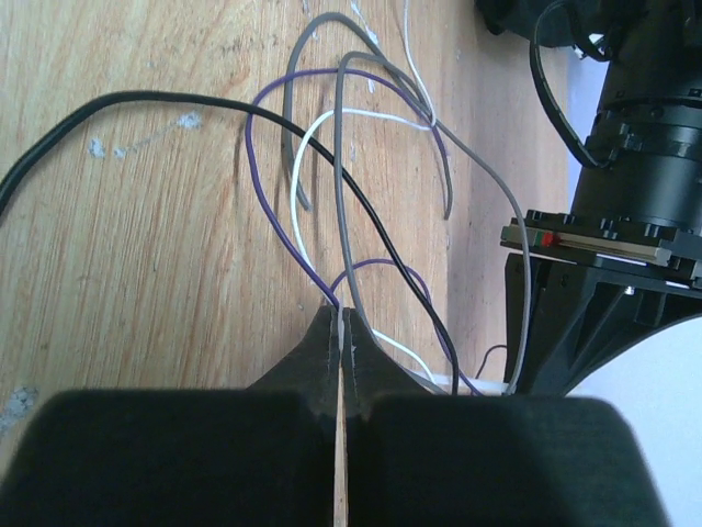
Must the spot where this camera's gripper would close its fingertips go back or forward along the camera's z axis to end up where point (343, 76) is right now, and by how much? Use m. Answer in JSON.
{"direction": "forward", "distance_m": 0.042}

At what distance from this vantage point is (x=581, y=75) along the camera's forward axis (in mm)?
651

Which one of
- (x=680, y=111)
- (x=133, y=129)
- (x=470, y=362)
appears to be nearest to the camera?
(x=133, y=129)

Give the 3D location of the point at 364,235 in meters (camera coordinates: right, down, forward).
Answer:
(0.005, -0.014, 0.202)

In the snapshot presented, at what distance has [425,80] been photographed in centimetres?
25.8

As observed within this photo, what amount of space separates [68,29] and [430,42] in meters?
0.214

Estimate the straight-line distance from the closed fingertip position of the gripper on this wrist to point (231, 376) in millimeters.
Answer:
39

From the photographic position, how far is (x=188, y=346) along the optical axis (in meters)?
0.127

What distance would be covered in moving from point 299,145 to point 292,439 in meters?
0.145

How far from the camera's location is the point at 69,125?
0.337 feet

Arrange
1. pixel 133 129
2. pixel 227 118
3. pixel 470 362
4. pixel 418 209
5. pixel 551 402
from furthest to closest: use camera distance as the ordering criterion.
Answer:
pixel 470 362 > pixel 418 209 > pixel 227 118 > pixel 133 129 > pixel 551 402

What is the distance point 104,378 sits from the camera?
0.355 ft

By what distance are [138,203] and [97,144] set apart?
17mm

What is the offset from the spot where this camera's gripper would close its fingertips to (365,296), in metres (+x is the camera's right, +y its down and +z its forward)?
(0.011, -0.004, 0.052)

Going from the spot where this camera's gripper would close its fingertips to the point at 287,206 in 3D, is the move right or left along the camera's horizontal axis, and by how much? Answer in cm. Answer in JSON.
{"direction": "left", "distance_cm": 1.9}

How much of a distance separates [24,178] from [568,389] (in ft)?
0.756

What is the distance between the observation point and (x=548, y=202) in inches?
19.80

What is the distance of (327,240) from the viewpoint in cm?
18.0

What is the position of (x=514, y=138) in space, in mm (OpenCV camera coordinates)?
(152, -120, 403)

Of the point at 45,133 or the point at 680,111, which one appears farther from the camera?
the point at 680,111

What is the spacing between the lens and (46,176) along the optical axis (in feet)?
0.327

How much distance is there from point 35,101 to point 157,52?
3.7cm

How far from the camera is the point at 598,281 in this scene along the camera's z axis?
0.614 ft

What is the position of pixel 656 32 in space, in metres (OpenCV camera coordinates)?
(0.139, -0.108, 0.196)

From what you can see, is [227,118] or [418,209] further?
[418,209]

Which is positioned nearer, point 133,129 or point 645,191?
point 133,129

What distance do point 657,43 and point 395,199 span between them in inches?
5.45
